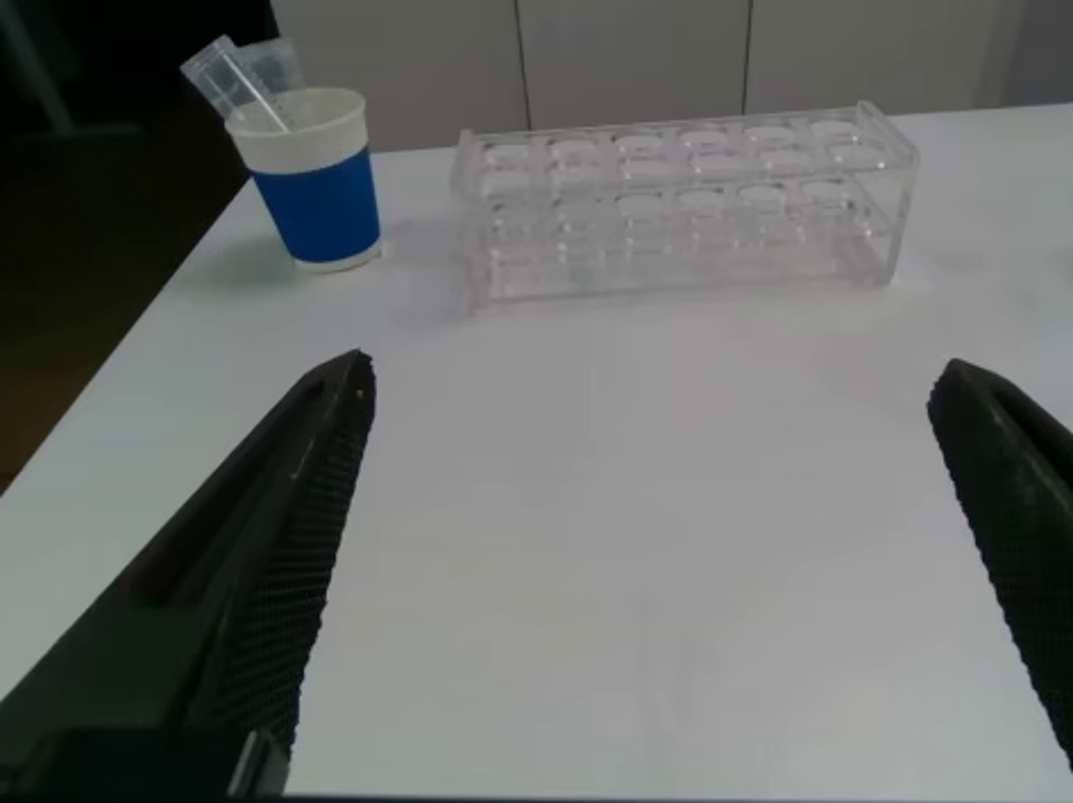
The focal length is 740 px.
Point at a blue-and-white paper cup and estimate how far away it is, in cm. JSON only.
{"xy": [307, 162], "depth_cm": 40.5}
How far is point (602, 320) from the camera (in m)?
0.399
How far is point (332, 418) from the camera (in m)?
0.097
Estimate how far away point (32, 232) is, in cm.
229.4
